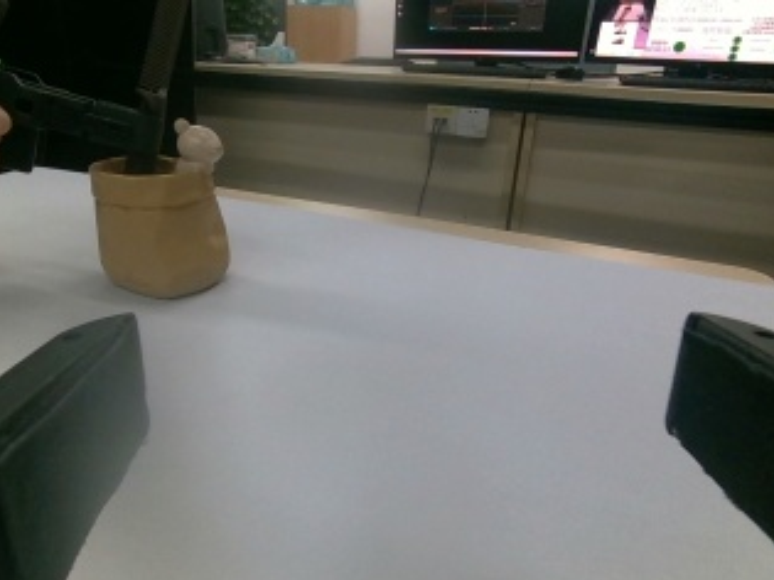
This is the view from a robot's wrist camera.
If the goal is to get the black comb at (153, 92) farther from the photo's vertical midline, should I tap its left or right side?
right
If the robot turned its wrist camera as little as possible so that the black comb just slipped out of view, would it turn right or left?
right
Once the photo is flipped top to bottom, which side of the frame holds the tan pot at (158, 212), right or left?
left
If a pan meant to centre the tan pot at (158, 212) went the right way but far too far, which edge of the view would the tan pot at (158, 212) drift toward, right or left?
right
